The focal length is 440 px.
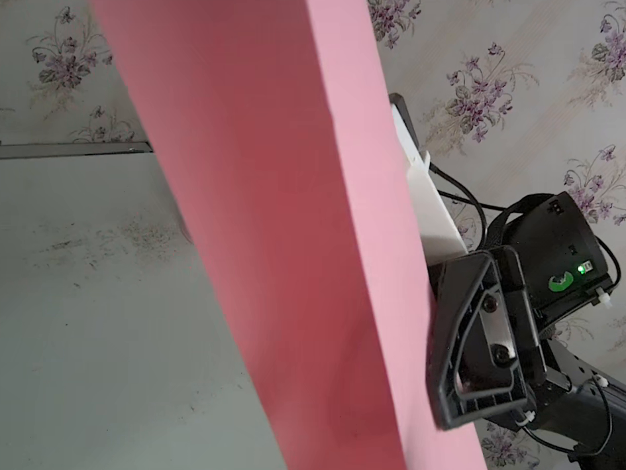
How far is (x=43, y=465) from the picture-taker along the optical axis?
0.51 m

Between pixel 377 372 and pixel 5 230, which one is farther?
pixel 5 230

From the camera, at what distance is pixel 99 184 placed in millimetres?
820

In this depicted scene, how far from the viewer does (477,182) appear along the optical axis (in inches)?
28.37

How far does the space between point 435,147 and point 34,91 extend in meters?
0.61

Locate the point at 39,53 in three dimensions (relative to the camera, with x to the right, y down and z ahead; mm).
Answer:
(-365, -236, 734)

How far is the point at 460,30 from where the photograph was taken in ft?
2.28

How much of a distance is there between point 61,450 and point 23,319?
6.17 inches

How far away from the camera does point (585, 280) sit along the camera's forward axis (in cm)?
25.6

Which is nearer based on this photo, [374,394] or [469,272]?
[374,394]

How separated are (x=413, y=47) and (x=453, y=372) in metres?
0.69

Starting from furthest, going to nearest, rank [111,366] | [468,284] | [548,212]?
1. [111,366]
2. [548,212]
3. [468,284]

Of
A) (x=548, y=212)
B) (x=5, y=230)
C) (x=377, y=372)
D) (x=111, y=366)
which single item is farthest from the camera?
(x=5, y=230)

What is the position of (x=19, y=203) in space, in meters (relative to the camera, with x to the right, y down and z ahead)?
(-0.381, -0.039, 0.715)

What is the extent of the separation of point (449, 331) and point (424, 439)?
46mm

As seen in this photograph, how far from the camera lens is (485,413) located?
0.17m

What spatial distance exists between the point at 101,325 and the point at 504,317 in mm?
583

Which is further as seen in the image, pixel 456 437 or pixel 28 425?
pixel 28 425

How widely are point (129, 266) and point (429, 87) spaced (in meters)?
0.54

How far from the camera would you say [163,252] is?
2.617ft

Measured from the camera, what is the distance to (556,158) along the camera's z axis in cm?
64.5

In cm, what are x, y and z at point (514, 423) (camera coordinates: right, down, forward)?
(11.4, 10.1, 23.3)

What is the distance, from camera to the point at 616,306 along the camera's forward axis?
24.80 inches
